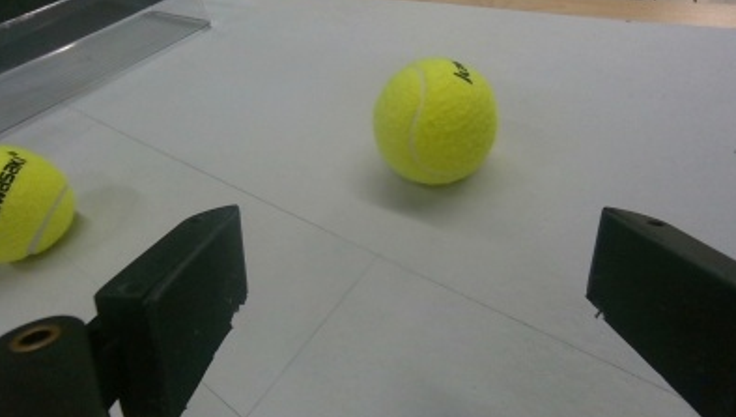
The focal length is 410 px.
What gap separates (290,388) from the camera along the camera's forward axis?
168 millimetres

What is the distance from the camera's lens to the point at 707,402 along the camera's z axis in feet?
0.218

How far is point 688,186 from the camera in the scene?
20.3 cm

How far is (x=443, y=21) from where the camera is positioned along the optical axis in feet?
1.278

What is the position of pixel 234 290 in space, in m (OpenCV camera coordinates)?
(-0.029, 0.018, 0.089)

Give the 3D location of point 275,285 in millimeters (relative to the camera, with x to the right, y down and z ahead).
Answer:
(-46, 38, 206)

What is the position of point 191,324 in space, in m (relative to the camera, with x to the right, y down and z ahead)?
(-0.031, 0.020, 0.071)

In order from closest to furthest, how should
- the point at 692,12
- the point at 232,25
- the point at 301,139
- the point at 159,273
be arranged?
the point at 159,273
the point at 301,139
the point at 692,12
the point at 232,25

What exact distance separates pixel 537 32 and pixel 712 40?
12.4cm

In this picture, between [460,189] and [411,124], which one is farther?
[460,189]

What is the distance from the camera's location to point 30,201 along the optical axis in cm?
22.4

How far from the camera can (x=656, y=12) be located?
37.7 centimetres

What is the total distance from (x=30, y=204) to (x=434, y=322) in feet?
0.733

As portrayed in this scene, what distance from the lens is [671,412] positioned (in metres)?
0.138

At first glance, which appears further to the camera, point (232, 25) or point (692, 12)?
point (232, 25)

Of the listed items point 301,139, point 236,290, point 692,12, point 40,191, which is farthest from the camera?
point 692,12

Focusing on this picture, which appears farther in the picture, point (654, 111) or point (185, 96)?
point (185, 96)

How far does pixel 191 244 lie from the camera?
0.250ft

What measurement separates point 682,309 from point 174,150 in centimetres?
31.8

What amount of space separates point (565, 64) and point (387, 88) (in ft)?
0.572

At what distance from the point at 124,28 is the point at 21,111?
12.6 centimetres

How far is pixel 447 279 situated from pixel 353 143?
0.411 feet

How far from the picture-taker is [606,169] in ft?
0.724
